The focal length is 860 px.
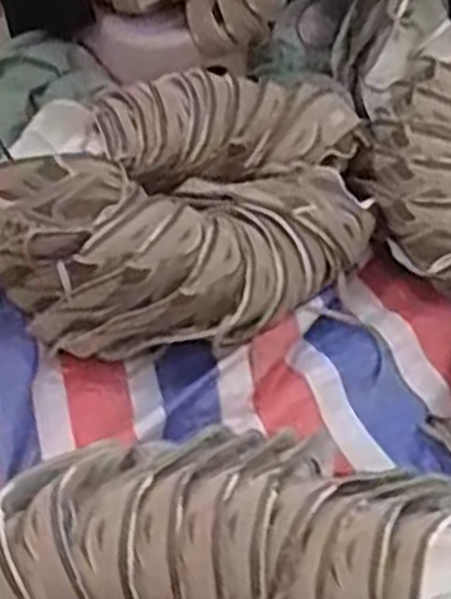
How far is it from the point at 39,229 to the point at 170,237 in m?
0.16

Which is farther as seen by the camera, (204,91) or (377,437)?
(204,91)

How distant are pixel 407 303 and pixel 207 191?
299 millimetres

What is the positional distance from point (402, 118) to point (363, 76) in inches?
8.51

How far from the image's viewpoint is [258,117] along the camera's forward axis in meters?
1.14

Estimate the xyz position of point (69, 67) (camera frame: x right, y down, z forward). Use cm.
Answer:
(-22.2, -33.0, 122.3)

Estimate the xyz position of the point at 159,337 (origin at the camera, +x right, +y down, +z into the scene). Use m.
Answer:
(-0.079, 0.046, 1.024)

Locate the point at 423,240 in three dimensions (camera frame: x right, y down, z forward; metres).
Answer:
(0.243, -0.072, 1.073)

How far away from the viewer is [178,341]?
1041 millimetres

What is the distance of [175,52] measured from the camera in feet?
4.13

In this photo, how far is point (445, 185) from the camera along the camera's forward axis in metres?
1.06

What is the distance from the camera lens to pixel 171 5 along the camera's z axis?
125.6cm

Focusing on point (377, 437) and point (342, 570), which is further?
point (377, 437)

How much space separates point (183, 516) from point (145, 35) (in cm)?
76.9

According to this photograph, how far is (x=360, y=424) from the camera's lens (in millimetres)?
1012

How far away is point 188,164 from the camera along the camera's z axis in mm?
1121

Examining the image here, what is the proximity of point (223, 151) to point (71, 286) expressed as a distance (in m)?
0.28

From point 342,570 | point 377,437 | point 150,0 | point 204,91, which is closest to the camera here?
point 342,570

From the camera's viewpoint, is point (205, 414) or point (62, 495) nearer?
point (62, 495)

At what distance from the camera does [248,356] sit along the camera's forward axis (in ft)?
3.45

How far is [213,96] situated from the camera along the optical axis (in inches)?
44.57

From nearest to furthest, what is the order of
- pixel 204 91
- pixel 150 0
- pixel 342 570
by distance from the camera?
pixel 342 570, pixel 204 91, pixel 150 0

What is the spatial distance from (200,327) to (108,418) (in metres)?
0.15
